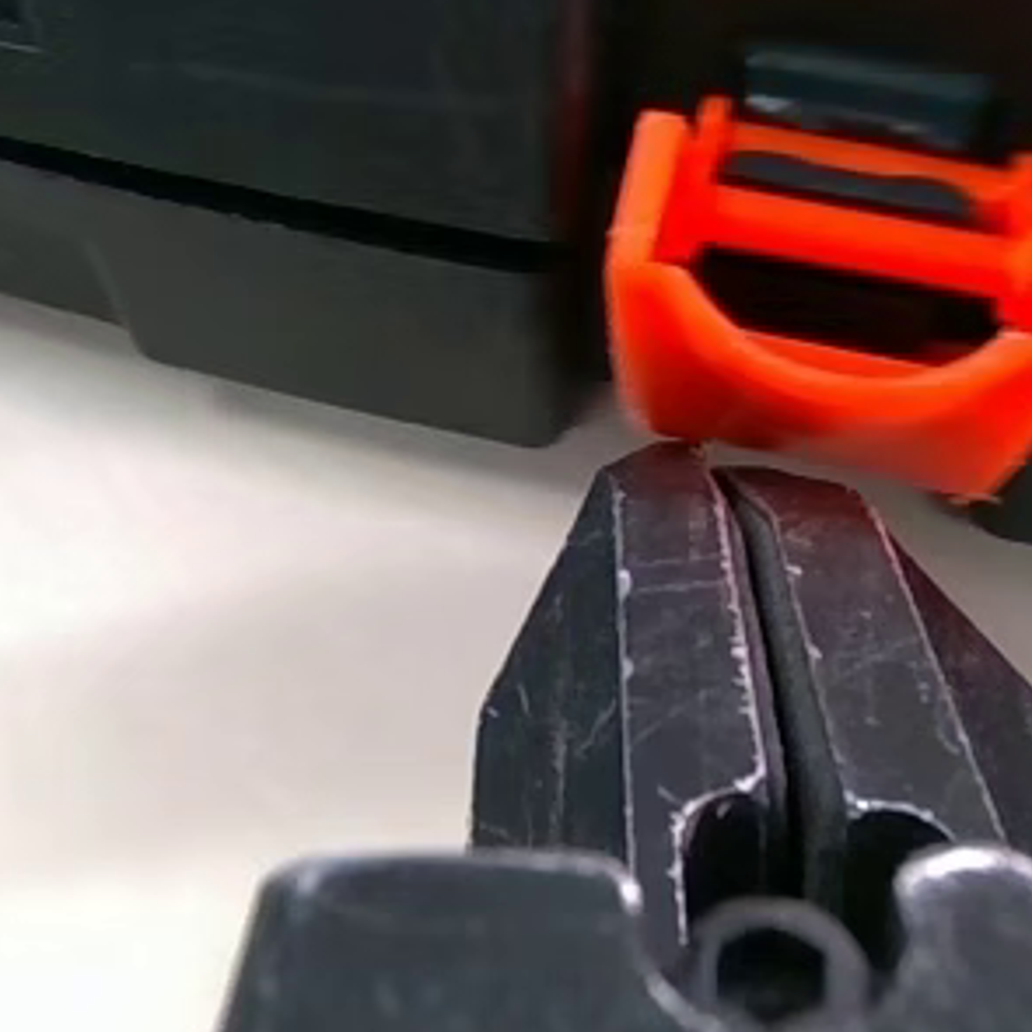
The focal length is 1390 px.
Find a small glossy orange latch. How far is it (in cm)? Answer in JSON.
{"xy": [778, 229], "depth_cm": 8.2}
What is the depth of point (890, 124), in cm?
8.4
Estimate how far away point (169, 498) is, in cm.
11.7
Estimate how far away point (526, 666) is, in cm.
7.0
